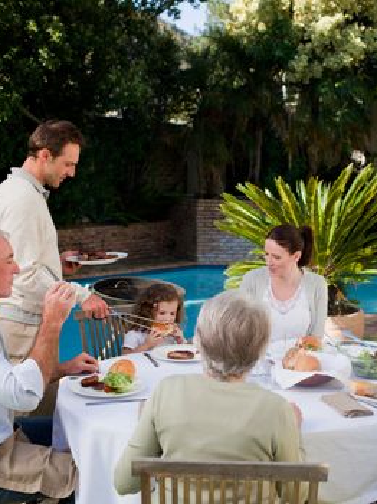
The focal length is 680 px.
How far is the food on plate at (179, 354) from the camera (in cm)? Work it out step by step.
Opposite edges: (166, 354), (195, 354)
Actual size ≈ 13.4 cm
Apparent size = 195 − 166 = 29 px
Distance from the camera = focal length × actual size ÷ apparent size = 680 × 13.4 ÷ 29 = 314.2 cm
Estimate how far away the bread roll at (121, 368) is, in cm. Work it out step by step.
Opposite edges: (110, 366), (135, 373)
Actual size ≈ 11.0 cm
Apparent size = √((135 − 110)² + (373 − 366)²) = 26 px
Distance from the camera = focal length × actual size ÷ apparent size = 680 × 11.0 ÷ 26 = 287.7 cm
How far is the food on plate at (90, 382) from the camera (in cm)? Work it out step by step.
Opposite edges: (79, 382), (105, 388)
Actual size ≈ 10.4 cm
Apparent size = √((105 − 79)² + (388 − 382)²) = 27 px
Distance from the camera = focal length × actual size ÷ apparent size = 680 × 10.4 ÷ 27 = 261.9 cm
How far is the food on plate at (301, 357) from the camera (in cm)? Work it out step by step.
Opposite edges: (282, 360), (321, 365)
Actual size ≈ 16.9 cm
Apparent size = √((321 − 282)² + (365 − 360)²) = 39 px
Distance from the camera = focal length × actual size ÷ apparent size = 680 × 16.9 ÷ 39 = 294.7 cm
